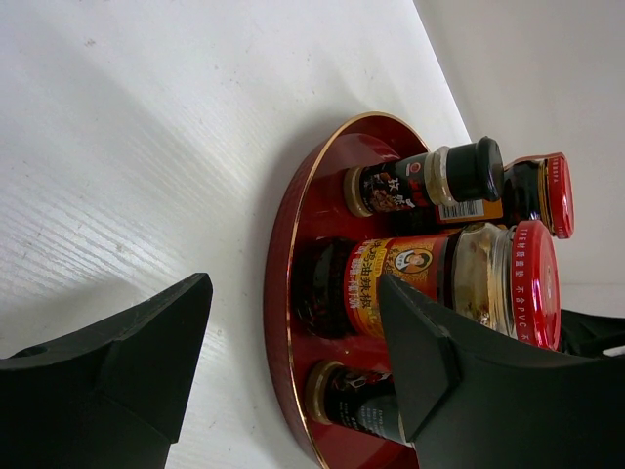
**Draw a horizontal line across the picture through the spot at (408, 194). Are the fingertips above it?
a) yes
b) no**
b

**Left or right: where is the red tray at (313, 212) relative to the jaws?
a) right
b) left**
a

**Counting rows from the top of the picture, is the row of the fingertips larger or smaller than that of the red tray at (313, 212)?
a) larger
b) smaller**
a

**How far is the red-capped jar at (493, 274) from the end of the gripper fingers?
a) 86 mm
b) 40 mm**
a

